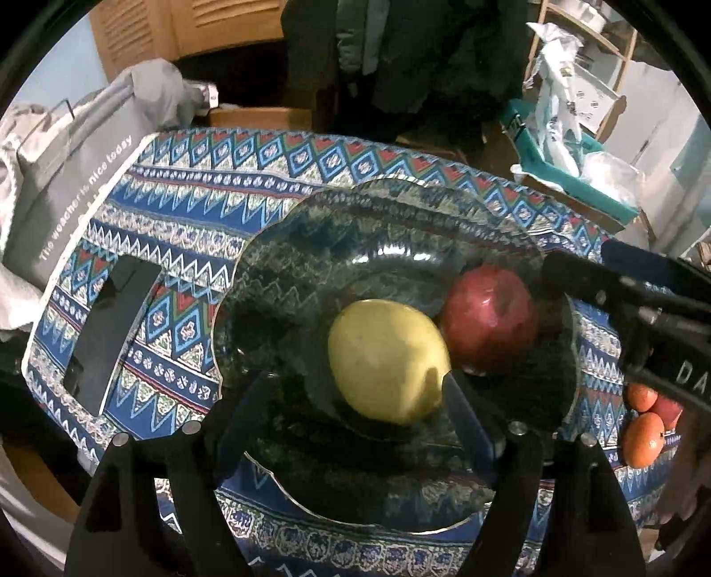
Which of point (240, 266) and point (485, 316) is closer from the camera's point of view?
point (485, 316)

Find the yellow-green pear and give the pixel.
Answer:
(387, 360)

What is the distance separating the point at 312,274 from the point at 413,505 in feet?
0.638

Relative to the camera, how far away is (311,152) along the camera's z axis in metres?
0.262

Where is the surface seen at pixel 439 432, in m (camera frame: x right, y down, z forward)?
(0.061, 0.095, 0.171)

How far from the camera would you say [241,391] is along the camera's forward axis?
3.36 inches

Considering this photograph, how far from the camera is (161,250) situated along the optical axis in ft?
0.734

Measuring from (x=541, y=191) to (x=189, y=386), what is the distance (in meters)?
0.586

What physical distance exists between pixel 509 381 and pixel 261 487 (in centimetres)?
19.0

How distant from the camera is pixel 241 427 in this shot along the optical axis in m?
0.077

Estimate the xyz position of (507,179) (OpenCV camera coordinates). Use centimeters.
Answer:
(29.9, -23.5, 43.3)

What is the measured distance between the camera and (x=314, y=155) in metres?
0.261

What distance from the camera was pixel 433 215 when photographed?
0.210 m

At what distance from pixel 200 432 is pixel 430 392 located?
108 mm

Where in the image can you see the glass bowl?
(356, 213)

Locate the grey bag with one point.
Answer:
(67, 187)

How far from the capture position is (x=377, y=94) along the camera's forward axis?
1.252 feet

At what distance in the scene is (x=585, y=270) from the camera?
3.20 inches

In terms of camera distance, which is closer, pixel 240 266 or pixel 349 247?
pixel 240 266

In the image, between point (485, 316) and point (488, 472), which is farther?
point (485, 316)
